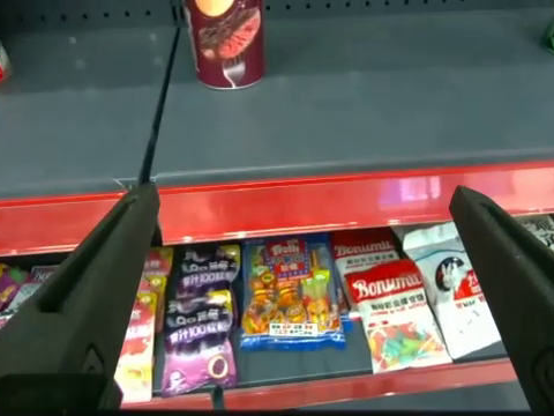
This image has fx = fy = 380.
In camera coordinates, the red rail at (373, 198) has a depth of 0.27 m.
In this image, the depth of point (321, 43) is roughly 0.42 m.
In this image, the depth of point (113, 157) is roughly 0.28 m.
